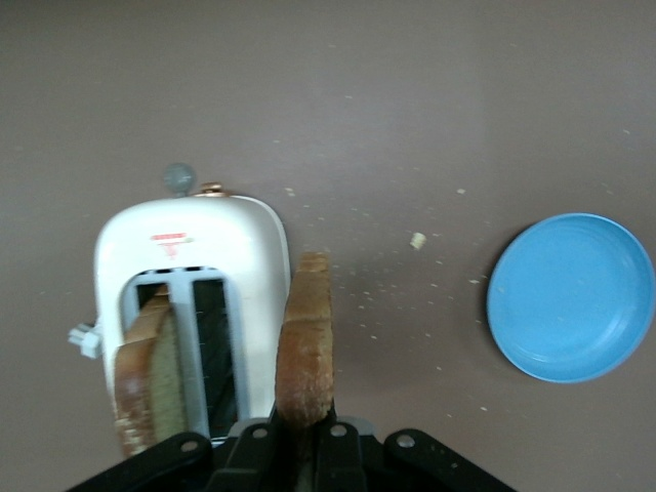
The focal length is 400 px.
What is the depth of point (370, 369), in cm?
47.5
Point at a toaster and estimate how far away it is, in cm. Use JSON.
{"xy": [195, 246], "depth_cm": 28.8}
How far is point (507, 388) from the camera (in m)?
0.49
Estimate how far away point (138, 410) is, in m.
0.23
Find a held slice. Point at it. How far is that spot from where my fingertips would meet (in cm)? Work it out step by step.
Where the fingertips would meet: at (306, 400), depth ≈ 16.4 cm
Held slice: at (304, 350), depth ≈ 12.2 cm
Ahead = object depth - fingertip depth = 12.2 - 16.4 = -4.2 cm
Right of the fingertips ≈ 0.2 cm
Down from the fingertips ≈ -3.2 cm
Total distance = √(ahead² + right² + down²) = √((-4.2)² + 0.2² + (-3.2)²) = 5.3 cm
